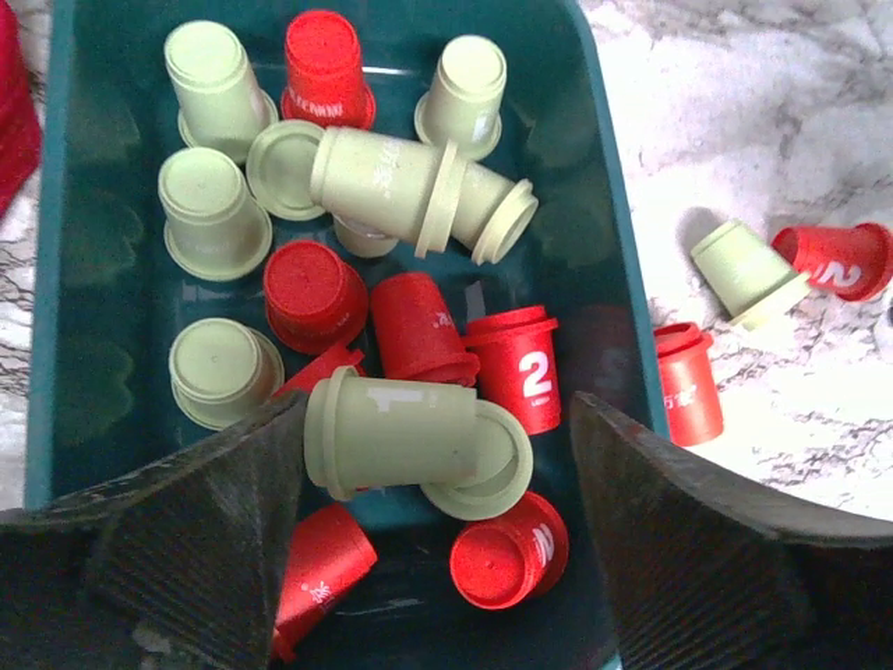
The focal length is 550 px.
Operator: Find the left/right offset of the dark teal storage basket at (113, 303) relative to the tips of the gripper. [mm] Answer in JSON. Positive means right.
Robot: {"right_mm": -92}
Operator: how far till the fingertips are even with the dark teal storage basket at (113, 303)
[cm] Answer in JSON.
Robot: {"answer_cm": 2.8}
